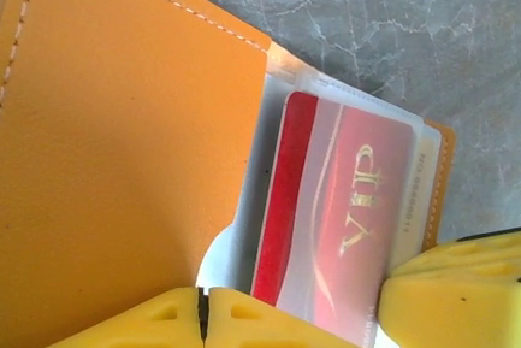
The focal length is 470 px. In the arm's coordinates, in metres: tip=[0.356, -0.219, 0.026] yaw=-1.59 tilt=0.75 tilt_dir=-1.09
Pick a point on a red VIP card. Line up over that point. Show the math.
Red VIP card: pixel (343, 155)
Going straight down, the gripper lands at: (162, 289)
Error right in the picture ≈ 0.045 m
Error up in the picture ≈ 0.027 m
Picture right, in the arm's axes = (cos(yaw), sin(yaw)) = (cos(-1.59), sin(-1.59)) = (-0.019, -1.000)
Picture up, in the arm's axes = (-sin(yaw), cos(yaw)) = (1.000, -0.019)
Move = error right × picture right + error up × picture up = 0.045 × (-0.019, -1.000) + 0.027 × (1.000, -0.019) = (0.026, -0.046) m
Goal = tip + move = (0.356, -0.219) + (0.026, -0.046) = (0.382, -0.265) m
Distance to move = √(0.026² + (-0.046)²) = 0.053 m
Lined up already (within 0.02 m)? 0.053 ≥ 0.02, so no
